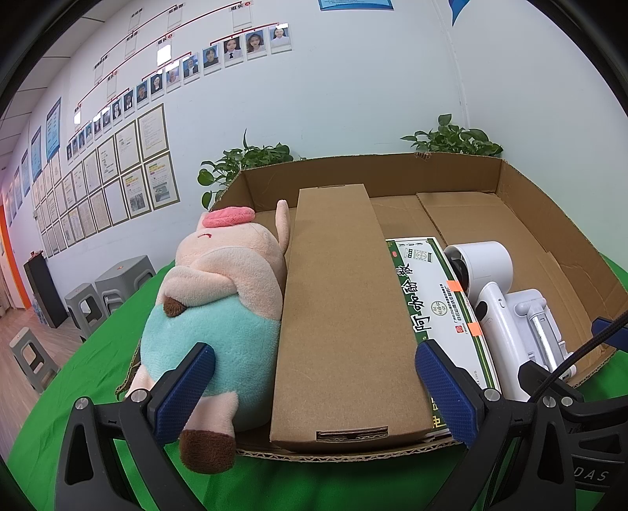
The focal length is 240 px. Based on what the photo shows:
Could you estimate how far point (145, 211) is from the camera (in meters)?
1.165

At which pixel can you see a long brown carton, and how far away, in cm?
(342, 307), 14.7 cm

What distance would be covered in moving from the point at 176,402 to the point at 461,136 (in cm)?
115.4

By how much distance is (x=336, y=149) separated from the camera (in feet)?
3.434

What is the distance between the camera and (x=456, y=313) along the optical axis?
6.27 inches

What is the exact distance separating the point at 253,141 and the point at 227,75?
0.396 m

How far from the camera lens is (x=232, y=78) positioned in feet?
2.799

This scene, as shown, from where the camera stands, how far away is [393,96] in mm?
888

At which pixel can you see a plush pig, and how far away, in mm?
(220,299), 133 mm

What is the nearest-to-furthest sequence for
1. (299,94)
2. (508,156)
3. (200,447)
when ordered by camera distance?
1. (200,447)
2. (508,156)
3. (299,94)

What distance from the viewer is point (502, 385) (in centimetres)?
12.6

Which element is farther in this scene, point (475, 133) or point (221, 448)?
point (475, 133)

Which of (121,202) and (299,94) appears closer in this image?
(299,94)

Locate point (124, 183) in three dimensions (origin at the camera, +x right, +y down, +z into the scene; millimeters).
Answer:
(-1141, -517, 1070)

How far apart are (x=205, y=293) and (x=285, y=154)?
1.015m

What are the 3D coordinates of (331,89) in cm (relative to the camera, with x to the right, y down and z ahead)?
(8.1, -82.4, 89.4)

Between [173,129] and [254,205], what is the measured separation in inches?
42.27

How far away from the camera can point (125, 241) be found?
1255mm

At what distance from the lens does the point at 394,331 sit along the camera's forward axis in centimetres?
12.9
